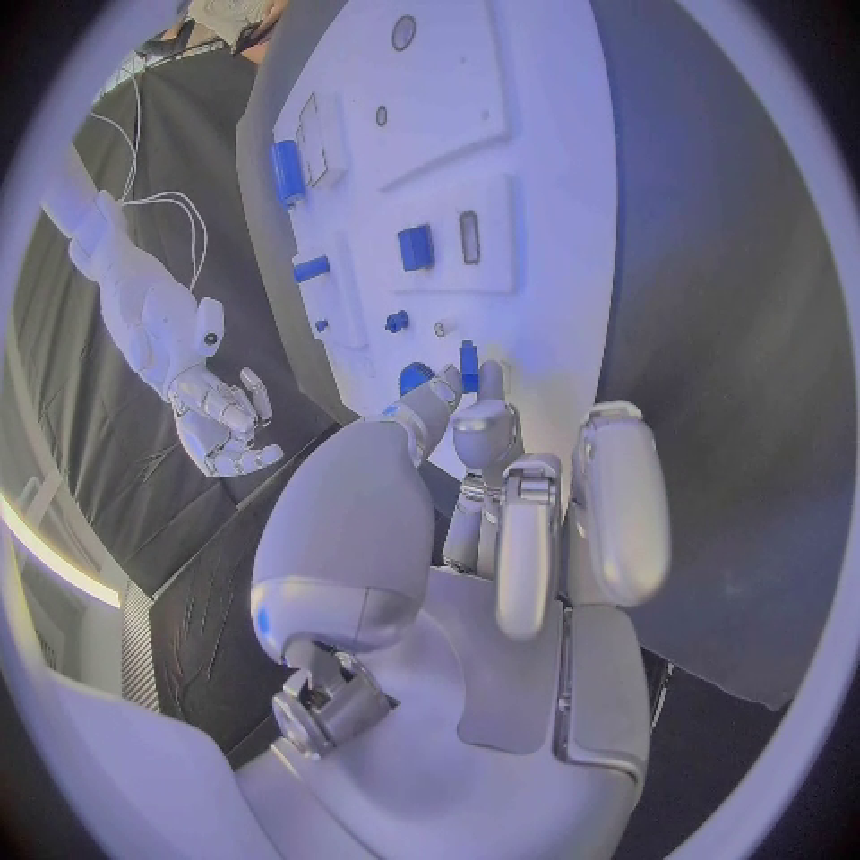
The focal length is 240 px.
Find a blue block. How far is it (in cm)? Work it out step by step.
Pixel: (416, 242)
Edge pixels: (413, 228), (419, 267)
Size in the image = √((419 - 413)² + (267 - 228)²) = 39 px
Actual size ≈ 2.0 cm
Distance from the camera = focal length · actual size / size in the image = 240 · 2.0 / 39 = 12.3 cm
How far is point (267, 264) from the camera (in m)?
0.423
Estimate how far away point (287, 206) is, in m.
0.220
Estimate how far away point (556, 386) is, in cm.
13.1
